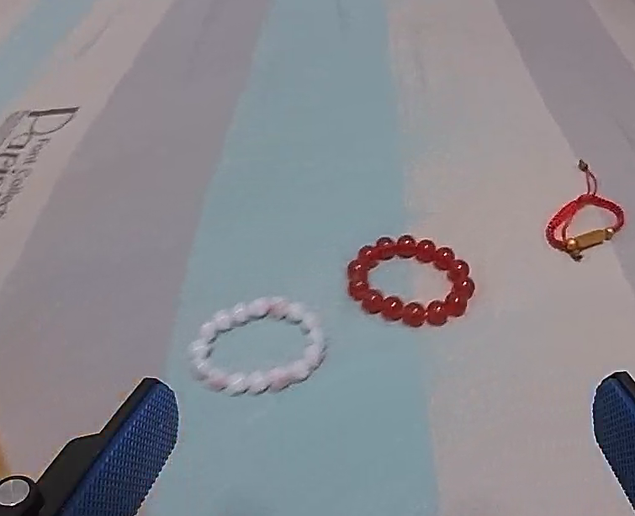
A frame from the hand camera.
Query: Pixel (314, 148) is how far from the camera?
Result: Depth: 0.411 meters.
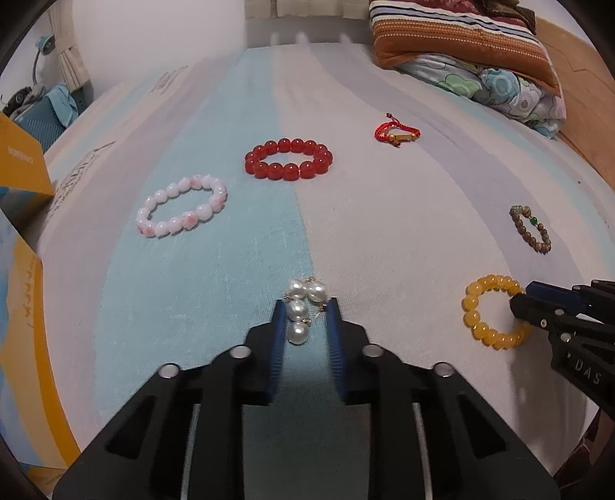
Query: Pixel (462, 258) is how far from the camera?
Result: Depth: 0.138 meters.
